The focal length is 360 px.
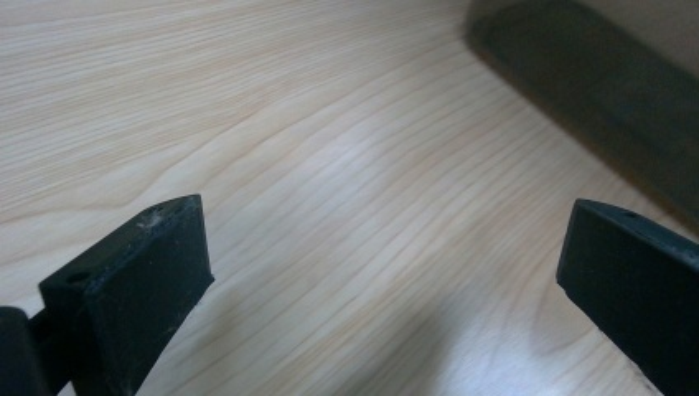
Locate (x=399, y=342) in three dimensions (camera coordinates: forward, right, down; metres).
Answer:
(0.112, 0.016, 0.045)

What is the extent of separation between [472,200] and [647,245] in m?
0.080

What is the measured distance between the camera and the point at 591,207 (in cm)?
7.7

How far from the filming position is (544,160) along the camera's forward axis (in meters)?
0.163

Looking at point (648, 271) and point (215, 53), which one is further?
point (215, 53)

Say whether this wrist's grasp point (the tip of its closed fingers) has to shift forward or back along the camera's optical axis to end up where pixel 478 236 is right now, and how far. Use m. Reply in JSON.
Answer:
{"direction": "forward", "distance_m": 0.023}

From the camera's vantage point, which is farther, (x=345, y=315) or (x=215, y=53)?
(x=215, y=53)

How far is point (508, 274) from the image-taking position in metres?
0.130

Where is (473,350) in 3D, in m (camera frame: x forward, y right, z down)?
(0.115, 0.040, 0.049)

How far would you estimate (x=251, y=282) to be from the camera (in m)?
0.113

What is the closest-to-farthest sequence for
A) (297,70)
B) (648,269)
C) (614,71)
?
(648,269) → (297,70) → (614,71)

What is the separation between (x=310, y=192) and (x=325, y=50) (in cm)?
8.2

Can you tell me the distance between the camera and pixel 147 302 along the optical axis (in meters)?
0.065

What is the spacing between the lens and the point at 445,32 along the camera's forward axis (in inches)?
7.92

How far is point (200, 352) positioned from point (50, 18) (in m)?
0.159

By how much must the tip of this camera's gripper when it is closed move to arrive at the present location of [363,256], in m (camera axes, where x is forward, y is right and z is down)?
(0.011, -0.005, 0.013)

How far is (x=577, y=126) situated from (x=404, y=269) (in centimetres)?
12.5

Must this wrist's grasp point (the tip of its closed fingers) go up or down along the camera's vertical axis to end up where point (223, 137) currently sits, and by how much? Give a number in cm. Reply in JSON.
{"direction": "up", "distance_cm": 3.1}

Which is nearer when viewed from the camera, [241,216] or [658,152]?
[241,216]

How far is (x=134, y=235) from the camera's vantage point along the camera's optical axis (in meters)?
0.065

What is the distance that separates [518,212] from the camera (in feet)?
0.478

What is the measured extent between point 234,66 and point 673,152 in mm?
220

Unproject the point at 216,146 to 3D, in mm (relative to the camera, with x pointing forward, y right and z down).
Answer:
(136, -51, -20)

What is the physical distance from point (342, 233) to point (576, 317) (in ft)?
0.290

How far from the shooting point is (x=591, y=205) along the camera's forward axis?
0.254 feet

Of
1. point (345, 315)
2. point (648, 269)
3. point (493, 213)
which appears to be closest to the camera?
point (648, 269)

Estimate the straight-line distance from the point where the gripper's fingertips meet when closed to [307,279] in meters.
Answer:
0.030
